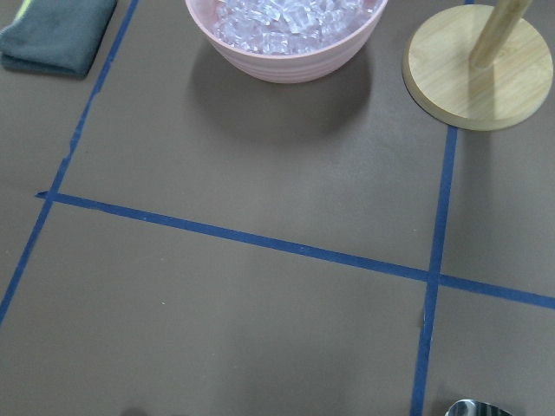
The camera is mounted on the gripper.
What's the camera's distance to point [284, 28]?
Its depth is about 40.6 cm.
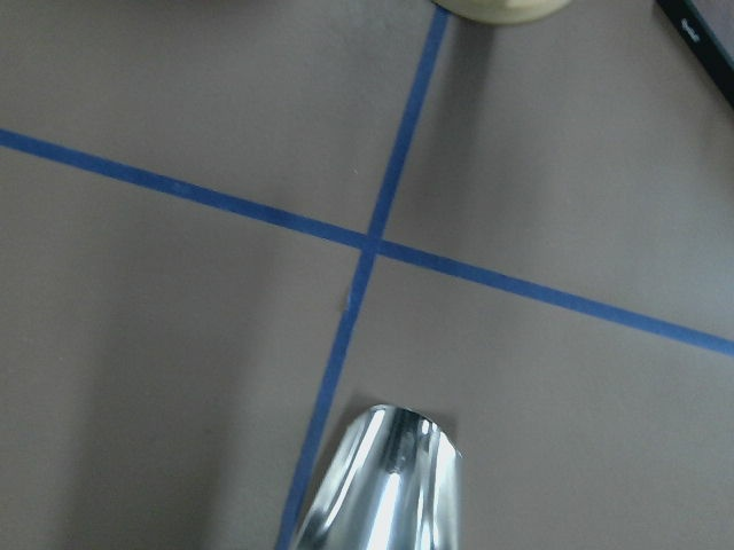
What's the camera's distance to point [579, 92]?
Its depth is about 34.2 cm.
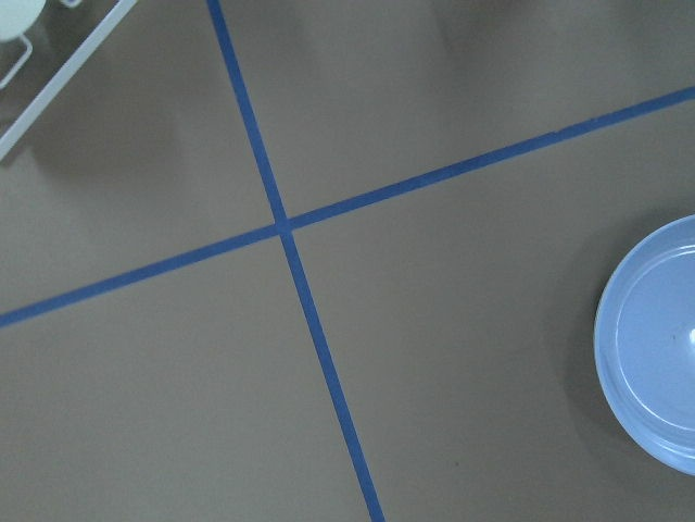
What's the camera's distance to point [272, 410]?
Its depth is about 40.2 cm.
